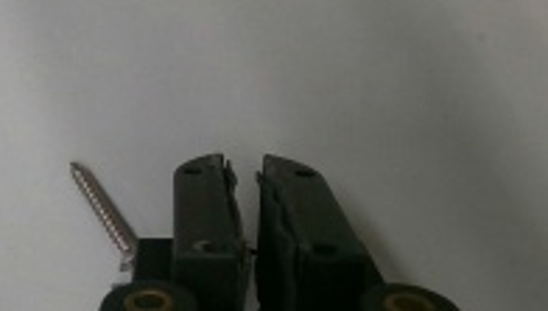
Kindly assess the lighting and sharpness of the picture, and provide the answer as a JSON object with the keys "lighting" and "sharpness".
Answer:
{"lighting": "dim", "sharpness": "slightly blurry"}
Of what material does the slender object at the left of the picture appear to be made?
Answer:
Silver-coloured metal
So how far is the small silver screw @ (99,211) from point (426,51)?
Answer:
0.07 meters
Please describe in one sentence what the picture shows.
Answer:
The picture shows the two dark jaws of a gripper above a plain grey surface, with a single silver screw lying to their left.
